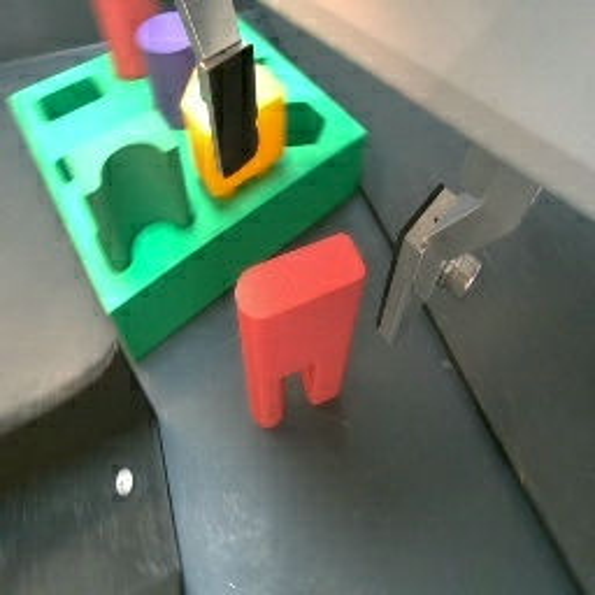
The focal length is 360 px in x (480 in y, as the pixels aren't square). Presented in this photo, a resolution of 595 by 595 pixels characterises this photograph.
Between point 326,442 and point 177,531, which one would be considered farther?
point 326,442

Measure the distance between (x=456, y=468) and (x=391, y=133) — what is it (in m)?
0.21

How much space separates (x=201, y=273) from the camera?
26.2 cm

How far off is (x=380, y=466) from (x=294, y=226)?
0.517 feet

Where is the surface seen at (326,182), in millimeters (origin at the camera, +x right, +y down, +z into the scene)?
(30, -73, 306)

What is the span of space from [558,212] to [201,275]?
0.24 metres

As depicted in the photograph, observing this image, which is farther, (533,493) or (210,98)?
(533,493)

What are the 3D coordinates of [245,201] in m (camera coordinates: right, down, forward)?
(-0.034, -0.054, 0.268)

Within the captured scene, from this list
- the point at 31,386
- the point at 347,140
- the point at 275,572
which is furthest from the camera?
the point at 347,140

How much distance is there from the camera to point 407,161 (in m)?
0.31

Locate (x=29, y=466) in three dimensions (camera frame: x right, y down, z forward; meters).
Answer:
(-0.152, 0.074, 0.209)

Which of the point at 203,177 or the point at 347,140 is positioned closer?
the point at 203,177

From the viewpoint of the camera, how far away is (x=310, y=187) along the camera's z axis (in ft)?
0.97

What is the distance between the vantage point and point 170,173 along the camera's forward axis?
0.739ft

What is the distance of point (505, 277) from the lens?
0.799 feet

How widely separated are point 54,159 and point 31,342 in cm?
11.0

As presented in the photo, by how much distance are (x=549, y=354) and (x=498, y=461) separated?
61mm

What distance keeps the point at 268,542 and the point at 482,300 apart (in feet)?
0.61

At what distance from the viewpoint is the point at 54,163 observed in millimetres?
284

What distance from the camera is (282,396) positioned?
0.23 metres

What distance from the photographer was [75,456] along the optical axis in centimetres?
22.4

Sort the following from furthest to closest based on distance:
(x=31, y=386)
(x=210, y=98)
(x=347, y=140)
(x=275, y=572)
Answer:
(x=347, y=140)
(x=31, y=386)
(x=275, y=572)
(x=210, y=98)

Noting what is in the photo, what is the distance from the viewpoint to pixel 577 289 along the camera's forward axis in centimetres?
21.5
